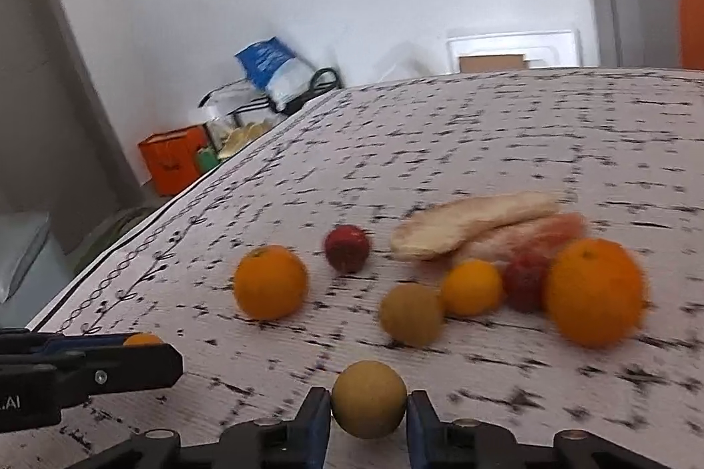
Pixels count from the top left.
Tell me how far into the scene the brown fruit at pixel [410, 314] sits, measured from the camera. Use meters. It's 0.202 meters away.
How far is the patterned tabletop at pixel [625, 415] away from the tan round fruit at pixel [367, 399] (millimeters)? Roughly 93 millimeters.
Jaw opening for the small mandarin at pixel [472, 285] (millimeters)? roughly 26 millimeters
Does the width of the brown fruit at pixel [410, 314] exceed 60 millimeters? no
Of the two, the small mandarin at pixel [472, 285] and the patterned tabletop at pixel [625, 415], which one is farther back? Looks like the small mandarin.
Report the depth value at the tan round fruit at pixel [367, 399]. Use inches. It's 5.2 inches away.
